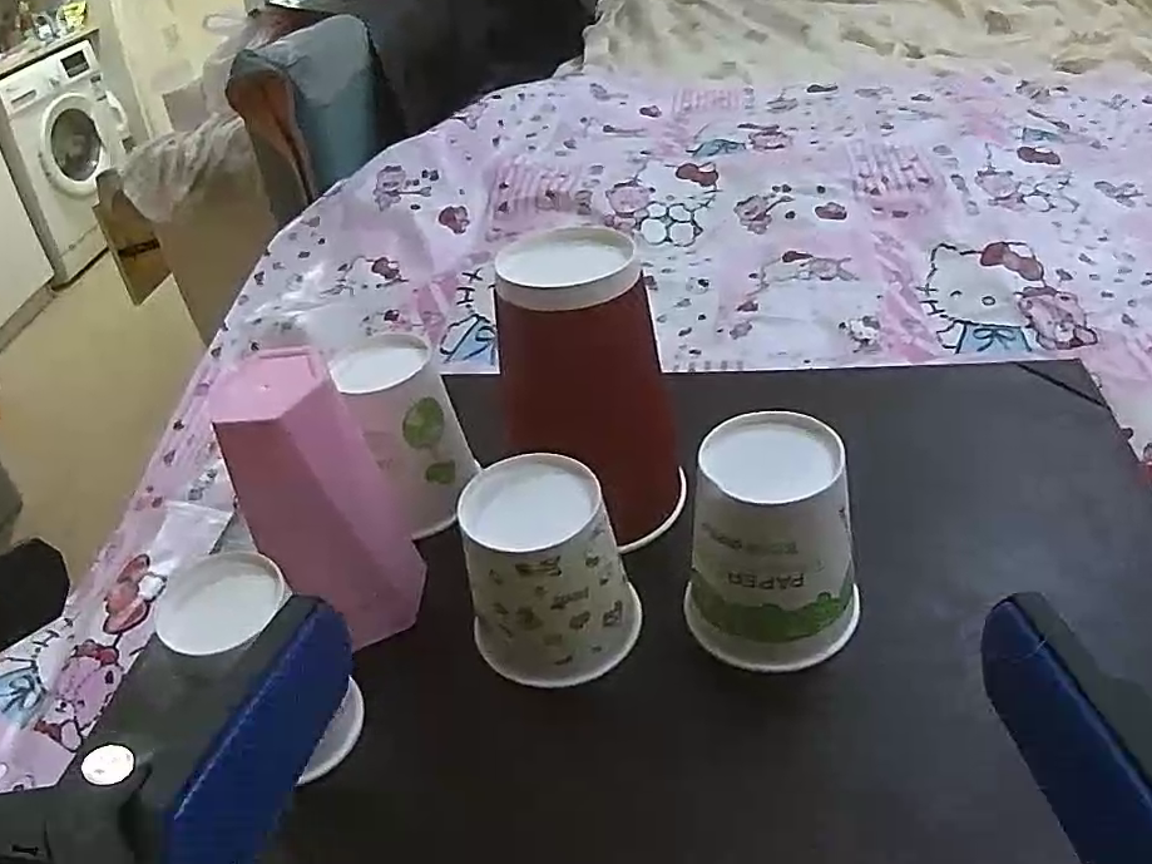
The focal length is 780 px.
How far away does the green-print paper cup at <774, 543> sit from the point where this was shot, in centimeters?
25.4 centimeters
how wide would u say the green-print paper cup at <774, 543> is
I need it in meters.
0.058 meters
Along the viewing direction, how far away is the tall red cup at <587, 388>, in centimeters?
30.0 centimeters
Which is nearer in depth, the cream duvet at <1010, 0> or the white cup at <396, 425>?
The white cup
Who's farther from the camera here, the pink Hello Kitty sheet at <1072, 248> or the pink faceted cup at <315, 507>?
The pink Hello Kitty sheet
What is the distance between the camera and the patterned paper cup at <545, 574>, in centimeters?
25.6 centimeters
